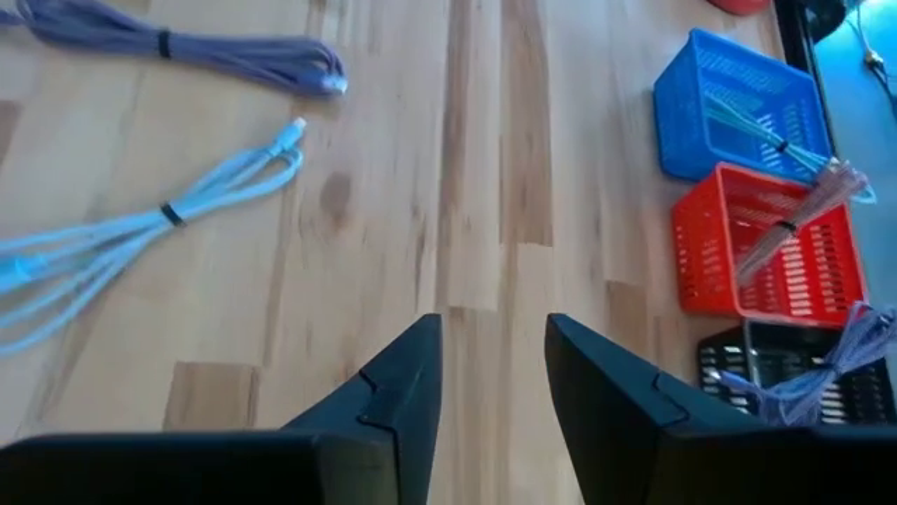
1. After mirroring the image left-to-right, is the black basket at <767, 351> on the left or right side?
A) right
B) left
B
2. Would the horizontal pixel coordinate of the centre be smaller than that of the blue basket at <718, 68>?
A) no
B) yes
B
3. If someone looks at this photo as it is, which side, left or right, should they search for the black basket at <767, 351>?
A) left
B) right
B
